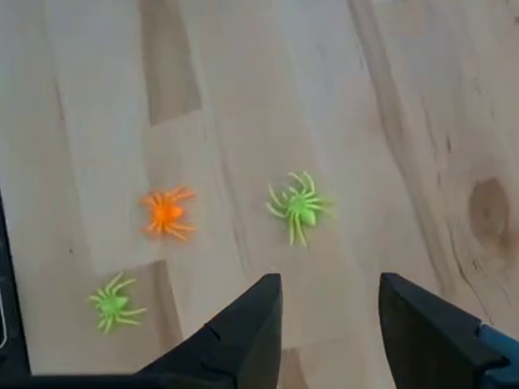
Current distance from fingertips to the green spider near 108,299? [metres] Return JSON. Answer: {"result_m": 0.15}
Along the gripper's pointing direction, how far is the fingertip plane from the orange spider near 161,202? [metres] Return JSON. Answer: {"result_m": 0.10}
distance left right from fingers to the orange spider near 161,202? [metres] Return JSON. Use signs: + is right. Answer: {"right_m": -0.08}
